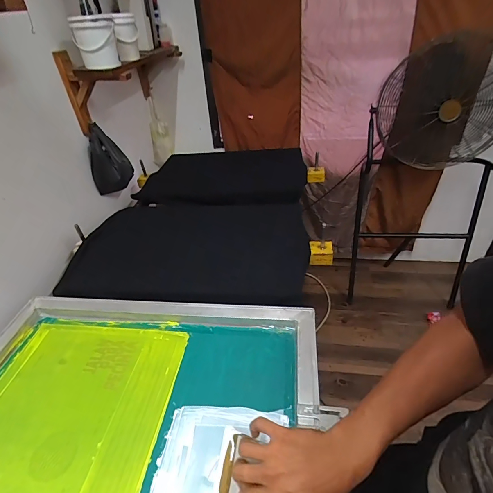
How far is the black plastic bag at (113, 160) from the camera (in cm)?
118.5
